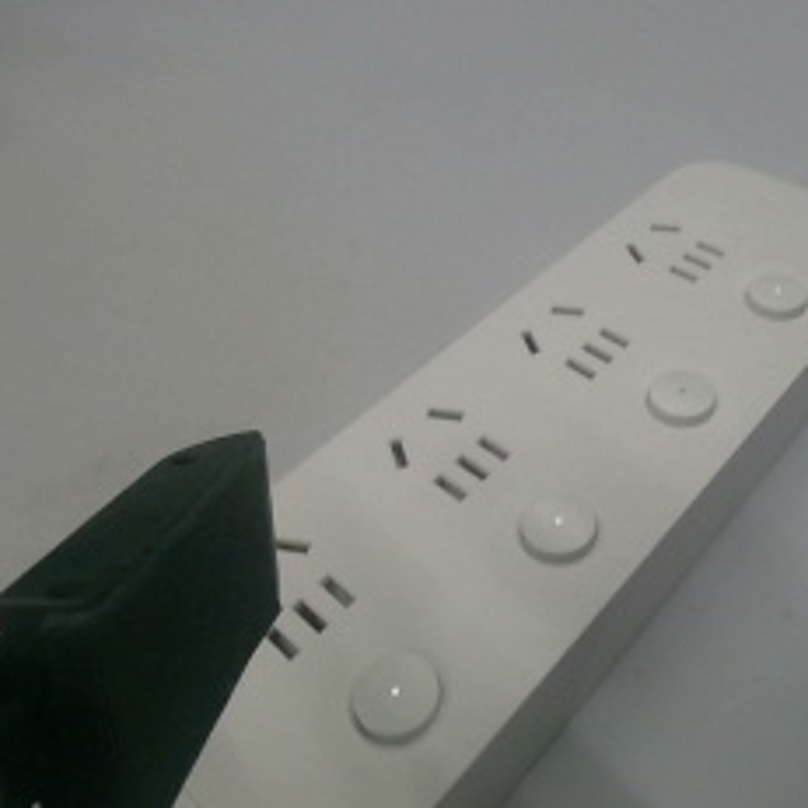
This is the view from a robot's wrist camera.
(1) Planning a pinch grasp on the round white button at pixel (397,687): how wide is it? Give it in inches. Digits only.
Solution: 0.6
